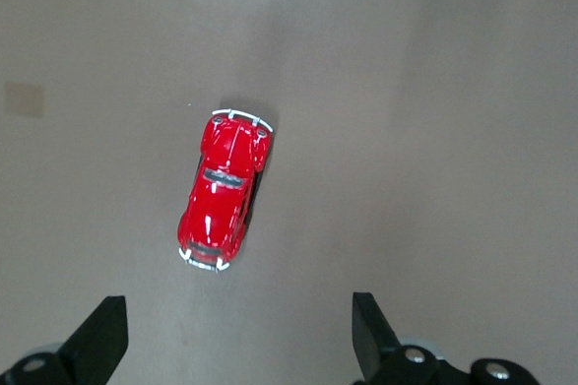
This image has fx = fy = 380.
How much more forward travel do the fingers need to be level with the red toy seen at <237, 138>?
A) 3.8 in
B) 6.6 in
A

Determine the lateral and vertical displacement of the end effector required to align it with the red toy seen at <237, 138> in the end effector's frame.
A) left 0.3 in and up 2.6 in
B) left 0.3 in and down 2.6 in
A

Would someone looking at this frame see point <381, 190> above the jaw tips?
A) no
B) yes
B

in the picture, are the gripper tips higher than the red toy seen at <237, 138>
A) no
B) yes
A

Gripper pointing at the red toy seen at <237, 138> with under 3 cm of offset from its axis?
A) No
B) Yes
A

